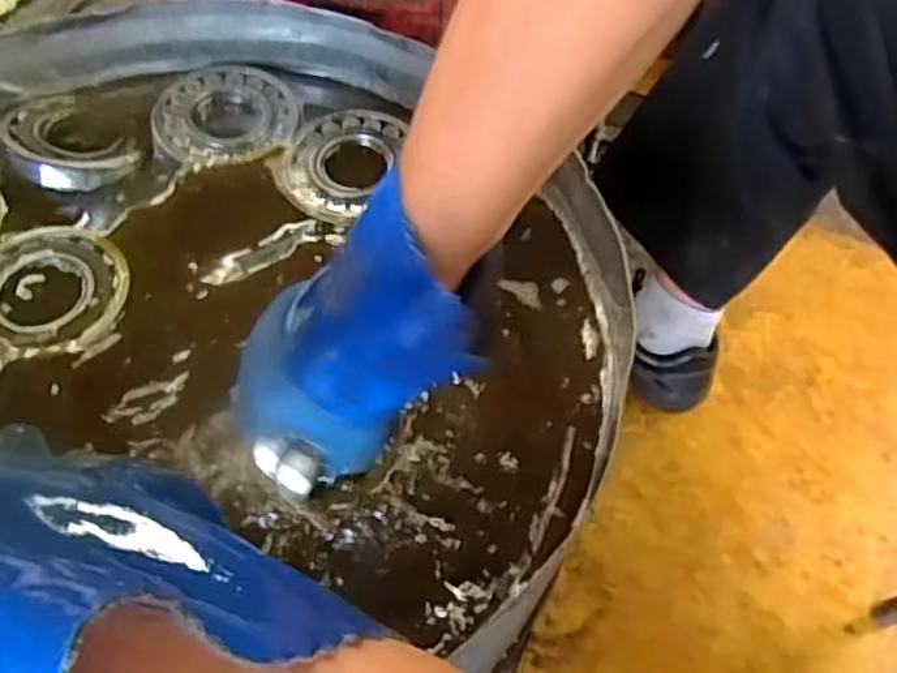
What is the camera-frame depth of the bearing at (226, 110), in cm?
65.1
